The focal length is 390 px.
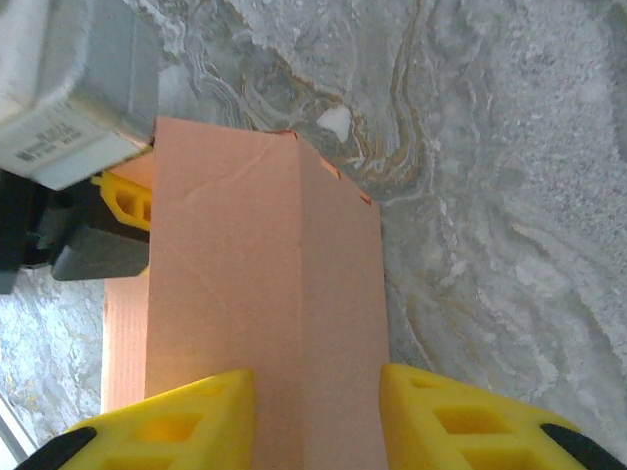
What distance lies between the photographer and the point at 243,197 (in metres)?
0.107

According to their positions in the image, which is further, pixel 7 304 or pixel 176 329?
pixel 7 304

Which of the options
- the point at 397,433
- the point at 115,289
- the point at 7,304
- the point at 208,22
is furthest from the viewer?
the point at 7,304

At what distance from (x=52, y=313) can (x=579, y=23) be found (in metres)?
0.363

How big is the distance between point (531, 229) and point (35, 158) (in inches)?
7.88

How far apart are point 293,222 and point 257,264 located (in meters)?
0.015

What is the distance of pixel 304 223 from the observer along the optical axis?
110 millimetres

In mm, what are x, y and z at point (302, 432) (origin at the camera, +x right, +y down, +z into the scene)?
(-3, 49, 95)

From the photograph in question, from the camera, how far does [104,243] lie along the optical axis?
0.150m

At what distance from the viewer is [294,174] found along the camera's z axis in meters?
0.110

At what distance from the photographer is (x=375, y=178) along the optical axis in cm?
21.4

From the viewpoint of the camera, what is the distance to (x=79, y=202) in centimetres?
13.8

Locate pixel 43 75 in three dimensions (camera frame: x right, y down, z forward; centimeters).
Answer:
(-5.8, -3.4, 8.4)

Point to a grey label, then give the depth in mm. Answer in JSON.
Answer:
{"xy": [57, 137], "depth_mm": 96}

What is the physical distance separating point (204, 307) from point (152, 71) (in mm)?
65

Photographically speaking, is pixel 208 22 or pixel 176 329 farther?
pixel 208 22

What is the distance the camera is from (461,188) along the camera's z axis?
0.200 meters

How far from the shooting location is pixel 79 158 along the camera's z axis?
10.6 cm
